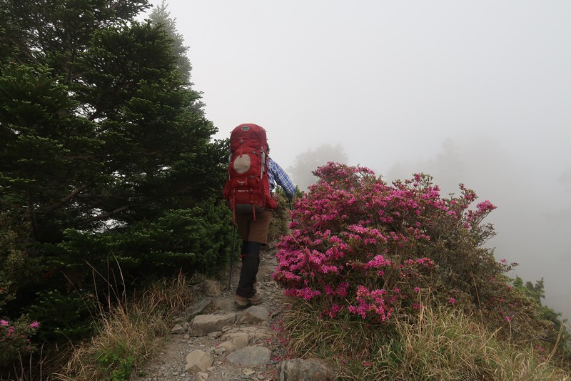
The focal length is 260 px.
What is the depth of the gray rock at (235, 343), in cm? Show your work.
Edge pixels: (217, 347), (249, 334)
Physical size ≈ 42.6 cm
Size in the image = √((249 − 217)² + (347 − 334)²) = 35 px
Distance = focal length × physical size / size in the image = 260 × 42.6 / 35 = 316.5 cm
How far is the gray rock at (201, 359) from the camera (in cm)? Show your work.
Edge pixels: (185, 361), (213, 361)
Physical size ≈ 32.8 cm
Size in the image = 213 − 185 = 28 px
Distance = focal length × physical size / size in the image = 260 × 32.8 / 28 = 304.6 cm
